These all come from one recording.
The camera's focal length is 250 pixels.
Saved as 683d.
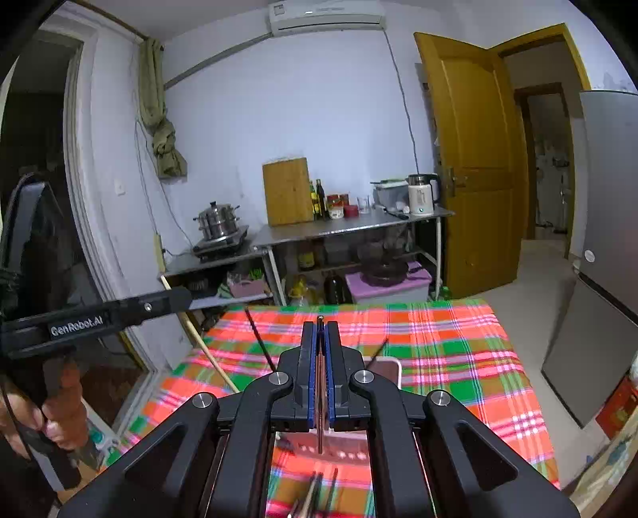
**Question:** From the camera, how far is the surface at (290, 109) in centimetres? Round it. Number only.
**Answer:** 144

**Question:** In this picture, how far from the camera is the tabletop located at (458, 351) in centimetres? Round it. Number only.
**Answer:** 40

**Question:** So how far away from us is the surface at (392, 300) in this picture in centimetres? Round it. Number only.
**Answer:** 145

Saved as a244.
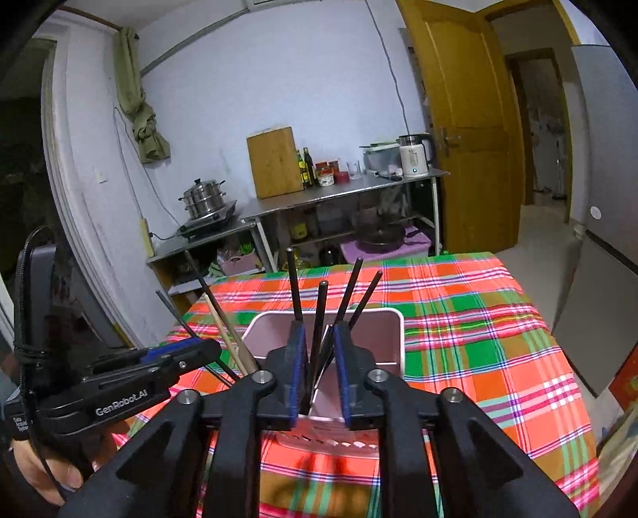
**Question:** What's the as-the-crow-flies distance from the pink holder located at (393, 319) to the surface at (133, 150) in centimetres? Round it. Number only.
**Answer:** 178

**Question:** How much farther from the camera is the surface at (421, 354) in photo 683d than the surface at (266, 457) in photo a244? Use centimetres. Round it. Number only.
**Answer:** 20

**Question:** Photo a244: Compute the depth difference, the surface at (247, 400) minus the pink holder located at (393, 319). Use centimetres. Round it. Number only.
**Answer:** -15

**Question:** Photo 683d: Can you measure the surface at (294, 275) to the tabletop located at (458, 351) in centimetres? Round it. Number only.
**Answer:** 140

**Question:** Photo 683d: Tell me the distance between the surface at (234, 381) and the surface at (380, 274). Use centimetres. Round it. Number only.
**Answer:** 121

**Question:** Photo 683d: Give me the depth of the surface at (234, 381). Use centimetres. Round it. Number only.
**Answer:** 44

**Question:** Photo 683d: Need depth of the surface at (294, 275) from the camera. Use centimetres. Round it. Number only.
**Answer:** 173

